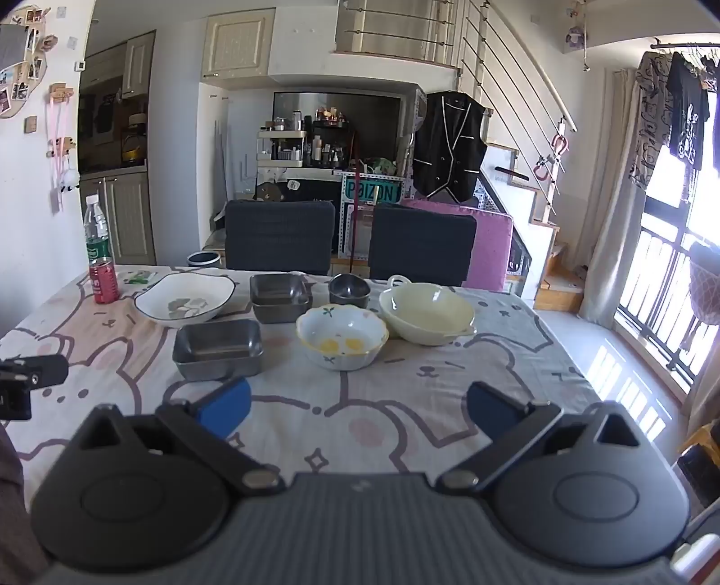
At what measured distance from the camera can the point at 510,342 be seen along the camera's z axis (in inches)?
24.13

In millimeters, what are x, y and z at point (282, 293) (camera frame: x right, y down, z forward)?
(-163, -26, 694)

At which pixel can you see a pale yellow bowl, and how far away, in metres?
[427,312], 0.652 metres

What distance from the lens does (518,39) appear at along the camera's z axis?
1526mm

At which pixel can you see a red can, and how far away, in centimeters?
(103, 285), 57.5 centimeters

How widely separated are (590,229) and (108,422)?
3389 mm

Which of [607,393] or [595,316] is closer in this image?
[607,393]

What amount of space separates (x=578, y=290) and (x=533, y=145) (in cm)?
129.9

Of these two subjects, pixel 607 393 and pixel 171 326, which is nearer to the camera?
pixel 171 326

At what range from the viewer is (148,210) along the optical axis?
7.002 feet

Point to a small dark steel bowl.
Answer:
[348, 290]

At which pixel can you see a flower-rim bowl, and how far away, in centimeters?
[341, 341], 56.8 centimeters

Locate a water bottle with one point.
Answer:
(96, 236)

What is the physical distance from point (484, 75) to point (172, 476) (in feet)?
7.920

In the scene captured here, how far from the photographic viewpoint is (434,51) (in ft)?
5.538

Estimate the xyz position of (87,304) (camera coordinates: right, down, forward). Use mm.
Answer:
(-623, -3, 581)

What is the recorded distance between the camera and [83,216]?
82.82 inches

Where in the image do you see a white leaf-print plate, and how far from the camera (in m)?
[186, 298], 0.654 m

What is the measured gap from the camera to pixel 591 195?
2.436m

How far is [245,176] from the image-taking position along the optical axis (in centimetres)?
250.8

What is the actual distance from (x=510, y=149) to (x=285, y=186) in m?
1.570

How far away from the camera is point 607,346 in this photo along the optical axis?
2.070m
